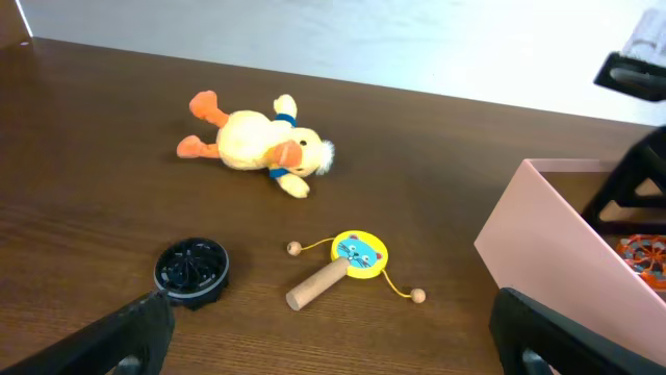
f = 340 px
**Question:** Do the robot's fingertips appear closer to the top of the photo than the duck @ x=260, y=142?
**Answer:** No.

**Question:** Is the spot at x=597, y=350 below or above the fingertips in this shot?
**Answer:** In the shot, the spot at x=597, y=350 is below the fingertips.

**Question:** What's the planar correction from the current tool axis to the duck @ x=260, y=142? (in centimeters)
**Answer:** It's 7.3 centimeters to the left and 3.5 centimeters down in the gripper's frame.

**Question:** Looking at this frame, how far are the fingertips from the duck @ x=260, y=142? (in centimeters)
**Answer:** About 26.4 centimeters from the duck @ x=260, y=142.

